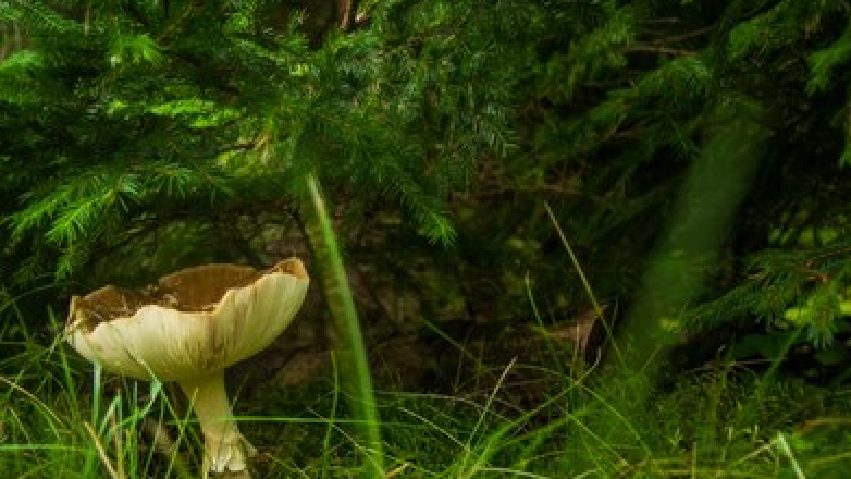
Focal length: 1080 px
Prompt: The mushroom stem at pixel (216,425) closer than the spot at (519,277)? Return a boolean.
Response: True

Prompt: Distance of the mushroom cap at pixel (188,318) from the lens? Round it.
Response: About 41 centimetres from the camera.

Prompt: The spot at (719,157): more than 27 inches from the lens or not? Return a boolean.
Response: False

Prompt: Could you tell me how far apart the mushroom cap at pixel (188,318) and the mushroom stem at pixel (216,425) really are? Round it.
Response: 7 centimetres or so.

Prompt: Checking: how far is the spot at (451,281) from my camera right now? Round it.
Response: Looks like 60 centimetres.

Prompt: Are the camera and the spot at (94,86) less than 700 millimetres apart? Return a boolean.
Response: True

